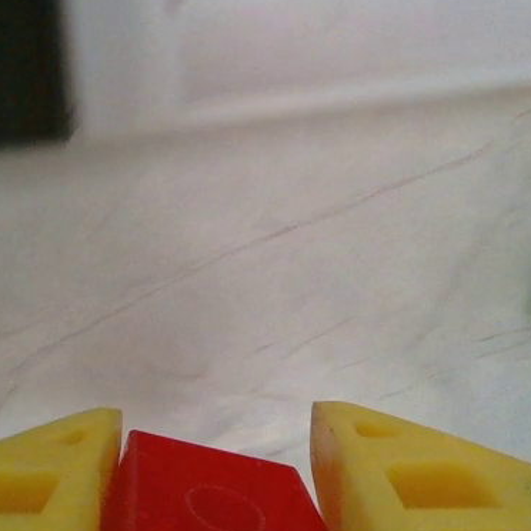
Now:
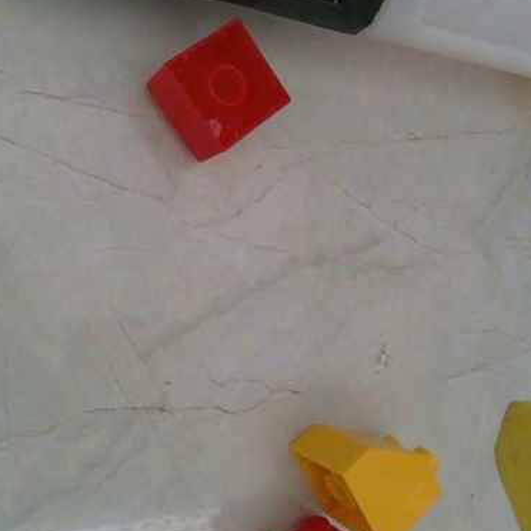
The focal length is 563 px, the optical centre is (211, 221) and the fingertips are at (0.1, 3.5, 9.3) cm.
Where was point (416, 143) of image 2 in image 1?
[280, 240]
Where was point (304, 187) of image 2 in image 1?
[63, 389]
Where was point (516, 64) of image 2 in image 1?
[439, 94]
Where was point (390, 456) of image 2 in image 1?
out of view
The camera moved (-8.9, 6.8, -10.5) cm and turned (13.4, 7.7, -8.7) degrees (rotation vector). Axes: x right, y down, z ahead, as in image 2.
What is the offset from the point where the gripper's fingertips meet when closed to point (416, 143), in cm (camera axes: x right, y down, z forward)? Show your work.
Match in image 1: (280, 240)
Lens distortion: small
Corrected for the turn = (280, 240) rotated by (-13.4, -7.7, 8.7) degrees = (191, 379)
Parallax in y = 379 - 143 = 236 px
Pixels from centre = 379 - 221 = 158 px
Depth = (focal length * move down - pixels from centre * move ahead) / parallax = (563 * 6.8 - 158 * (-10.5)) / 236 = (3828.4 - (-1659)) / 236 = 5487.4 / 236 = 23.3 cm
Right of the camera = (x - centre x) * depth / focal length = (416 - 211) * 23.3 / 563 = 8.5 cm
Down from the camera = (y - centre y) * depth / focal length = (143 - 221) * 23.3 / 563 = -3.2 cm
From the fingertips = (right, down, depth) - fingertips = (8.5, -3.2, 23.3) - (0.1, 3.5, 9.3) = (8.4, -6.7, 14.0) cm
Between the fingers? no
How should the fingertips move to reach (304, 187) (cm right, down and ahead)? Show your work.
Match in image 1: (63, 389)
Lens distortion: small
Corrected for the turn = (63, 389) rotated by (-13.4, -7.7, 8.7) degrees = (-81, 524)
Parallax in x = -81 - 304 = -385 px
Pixels from centre = -81 - 211 = -292 px
Depth = (focal length * move right - pixels from centre * move ahead) / parallax = (563 * (-8.9) - (-292) * (-10.5)) / (-385) = (-5010.7 - 3066) / (-385) = -8076.7 / (-385) = 21.0 cm
Right of the camera = (x - centre x) * depth / focal length = (304 - 211) * 21.0 / 563 = 3.5 cm
Down from the camera = (y - centre y) * depth / focal length = (187 - 221) * 21.0 / 563 = -1.3 cm
From the fingertips = (right, down, depth) - fingertips = (3.5, -1.3, 21.0) - (0.1, 3.5, 9.3) = (3.4, -4.8, 11.7) cm
Between the fingers? no
